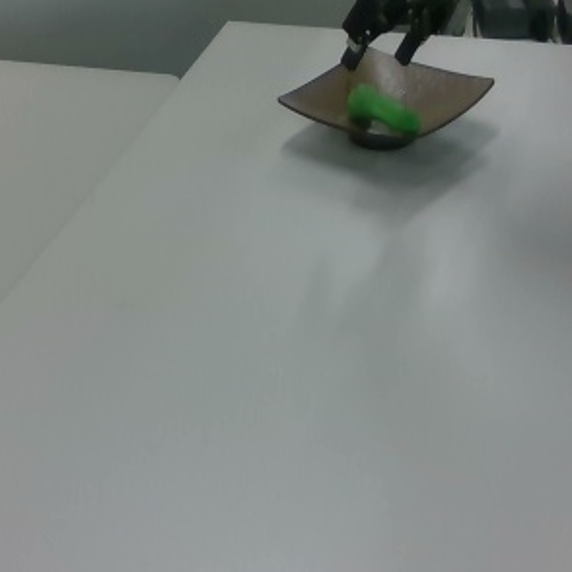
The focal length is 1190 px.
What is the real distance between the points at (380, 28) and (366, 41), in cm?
2.1
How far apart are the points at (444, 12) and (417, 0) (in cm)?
6.4
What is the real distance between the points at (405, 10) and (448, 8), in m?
0.080
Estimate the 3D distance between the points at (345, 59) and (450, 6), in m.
0.142
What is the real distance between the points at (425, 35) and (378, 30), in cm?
9.1
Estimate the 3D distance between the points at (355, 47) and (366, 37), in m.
0.020
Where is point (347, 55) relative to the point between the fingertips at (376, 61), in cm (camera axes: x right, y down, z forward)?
-4.2, 0.2, -3.8
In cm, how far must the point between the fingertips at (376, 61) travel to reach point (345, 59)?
5.6
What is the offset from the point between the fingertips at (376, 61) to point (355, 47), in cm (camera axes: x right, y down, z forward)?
-3.5, -0.3, -5.3
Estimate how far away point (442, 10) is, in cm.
143.0
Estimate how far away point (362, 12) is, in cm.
136.1
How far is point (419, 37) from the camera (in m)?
1.449
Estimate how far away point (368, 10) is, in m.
1.355
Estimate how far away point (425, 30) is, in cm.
142.4
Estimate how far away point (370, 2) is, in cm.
135.2
